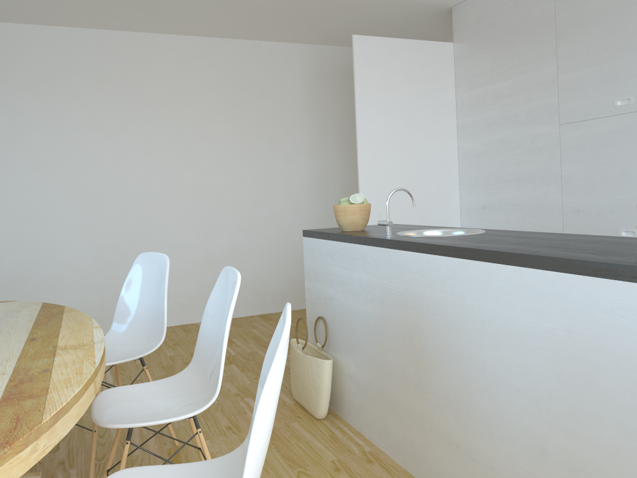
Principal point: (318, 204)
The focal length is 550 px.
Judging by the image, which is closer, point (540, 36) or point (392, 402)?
point (392, 402)

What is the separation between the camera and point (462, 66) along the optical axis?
4.61 m

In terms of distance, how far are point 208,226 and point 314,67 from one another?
1.95m

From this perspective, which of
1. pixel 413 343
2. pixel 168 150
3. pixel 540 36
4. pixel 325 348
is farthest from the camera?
pixel 168 150

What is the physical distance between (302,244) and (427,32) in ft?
8.02

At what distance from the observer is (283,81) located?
218 inches

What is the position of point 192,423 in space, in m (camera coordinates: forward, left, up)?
(2.06, 0.47, -0.82)

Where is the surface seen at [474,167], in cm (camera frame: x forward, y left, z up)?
(453, -128, 31)

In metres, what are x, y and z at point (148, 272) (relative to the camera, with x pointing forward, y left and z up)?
(2.75, 0.85, -0.34)

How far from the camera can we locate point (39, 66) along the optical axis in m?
4.68

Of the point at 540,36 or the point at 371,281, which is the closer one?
the point at 371,281

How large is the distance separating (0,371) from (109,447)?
1.40 meters

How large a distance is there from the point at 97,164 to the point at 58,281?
1.06 metres

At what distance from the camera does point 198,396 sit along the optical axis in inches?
75.8

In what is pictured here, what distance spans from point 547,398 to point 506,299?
29cm

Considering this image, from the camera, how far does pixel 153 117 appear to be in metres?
5.05

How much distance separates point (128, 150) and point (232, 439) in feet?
10.2

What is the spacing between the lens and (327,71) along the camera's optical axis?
18.8 feet

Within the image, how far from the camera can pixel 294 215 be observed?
5.58m

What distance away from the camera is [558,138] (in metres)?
3.72

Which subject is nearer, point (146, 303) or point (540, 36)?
point (146, 303)

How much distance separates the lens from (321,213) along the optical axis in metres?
5.70

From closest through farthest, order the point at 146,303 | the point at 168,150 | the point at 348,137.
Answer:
the point at 146,303 < the point at 168,150 < the point at 348,137
